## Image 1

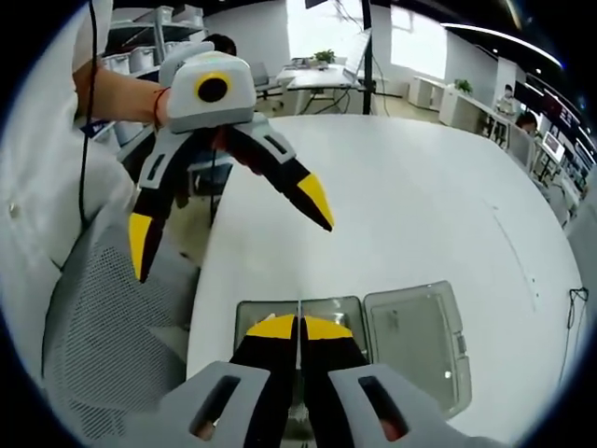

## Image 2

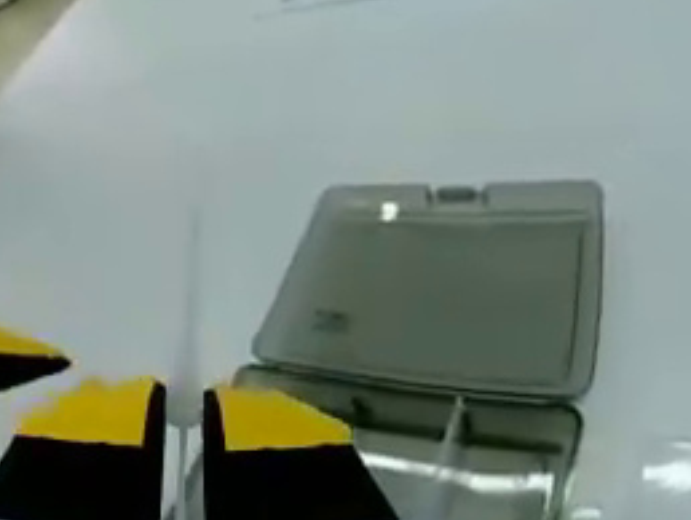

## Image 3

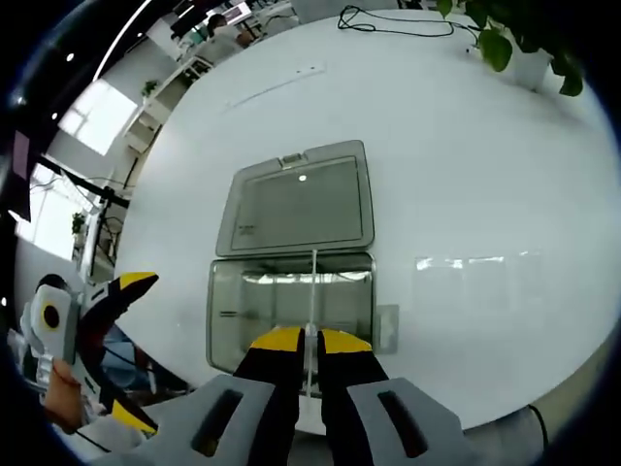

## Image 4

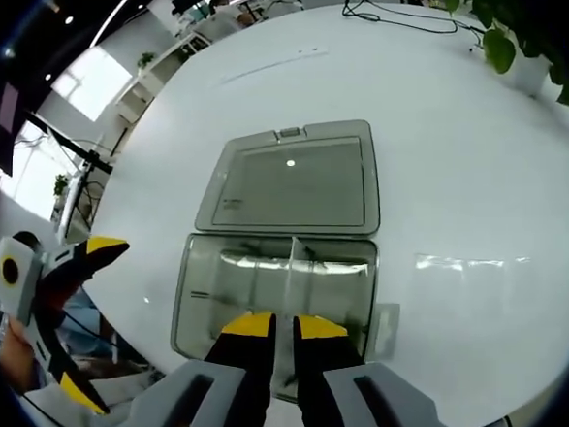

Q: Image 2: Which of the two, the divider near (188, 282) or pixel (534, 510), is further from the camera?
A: divider near (188, 282)
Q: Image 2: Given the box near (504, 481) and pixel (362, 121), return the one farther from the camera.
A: pixel (362, 121)
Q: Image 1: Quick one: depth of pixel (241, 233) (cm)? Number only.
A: 28.9
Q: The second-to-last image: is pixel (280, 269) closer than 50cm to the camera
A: Yes.
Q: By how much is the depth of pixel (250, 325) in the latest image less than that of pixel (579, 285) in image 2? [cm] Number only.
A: 16.7
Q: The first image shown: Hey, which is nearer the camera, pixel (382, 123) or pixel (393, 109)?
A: pixel (382, 123)
